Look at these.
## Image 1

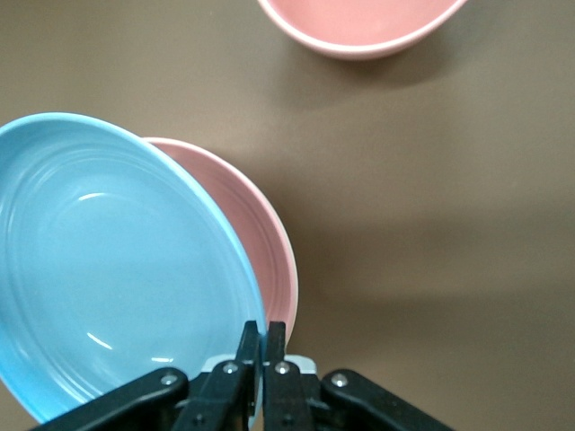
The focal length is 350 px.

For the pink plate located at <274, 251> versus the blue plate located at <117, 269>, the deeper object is the pink plate.
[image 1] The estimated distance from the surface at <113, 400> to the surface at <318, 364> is 18.5 centimetres.
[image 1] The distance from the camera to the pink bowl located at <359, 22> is 22.6 centimetres.
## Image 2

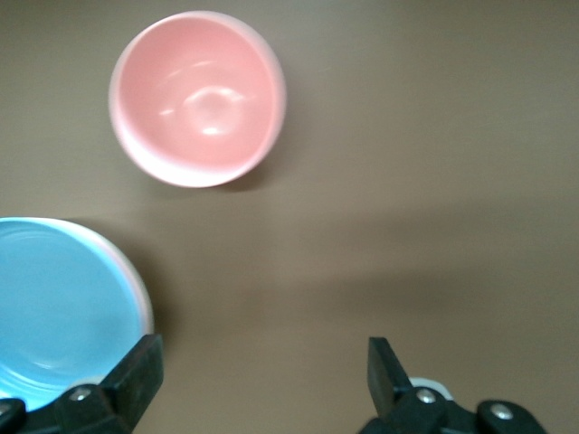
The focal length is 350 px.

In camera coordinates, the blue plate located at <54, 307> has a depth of 34.0 centimetres.
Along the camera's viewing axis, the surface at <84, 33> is 32.9 centimetres out.
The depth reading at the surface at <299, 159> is 33.6 centimetres.
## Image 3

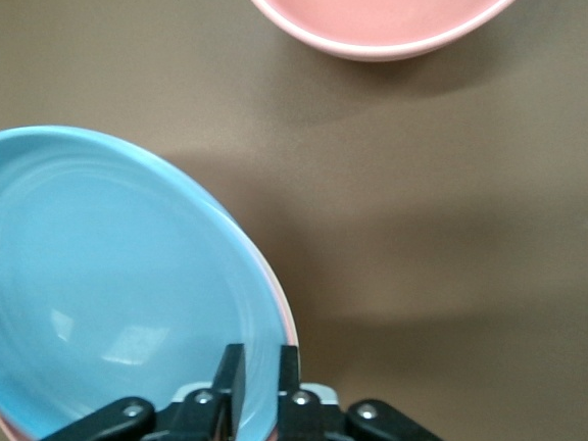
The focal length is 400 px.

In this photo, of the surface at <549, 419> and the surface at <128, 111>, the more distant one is the surface at <128, 111>.
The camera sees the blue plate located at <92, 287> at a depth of 21.6 centimetres.
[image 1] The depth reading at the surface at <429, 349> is 24.1 centimetres.
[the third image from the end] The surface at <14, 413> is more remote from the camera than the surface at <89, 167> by 18.2 centimetres.
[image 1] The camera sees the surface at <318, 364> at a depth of 25.9 centimetres.
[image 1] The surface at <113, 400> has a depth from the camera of 9.9 centimetres.
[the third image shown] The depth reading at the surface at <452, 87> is 19.8 centimetres.
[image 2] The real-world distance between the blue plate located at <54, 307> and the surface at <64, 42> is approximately 25.6 centimetres.
